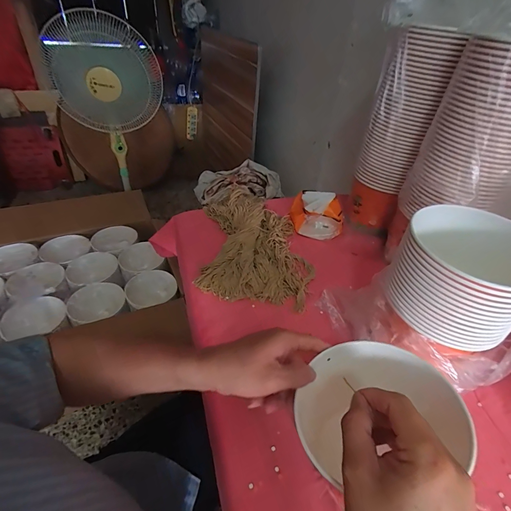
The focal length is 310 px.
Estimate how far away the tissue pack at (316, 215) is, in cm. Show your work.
Edge pixels: (289, 216), (343, 216)
Real size ~ 13.5 cm
Size in the image = 343 - 289 = 54 px
Depth = focal length * real size / size in the image = 310 * 13.5 / 54 = 77.5 cm
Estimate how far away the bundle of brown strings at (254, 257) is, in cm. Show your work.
Edge pixels: (237, 187), (237, 300)
Real size ~ 25.6 cm
Size in the image = 300 - 187 = 113 px
Depth = focal length * real size / size in the image = 310 * 25.6 / 113 = 70.2 cm
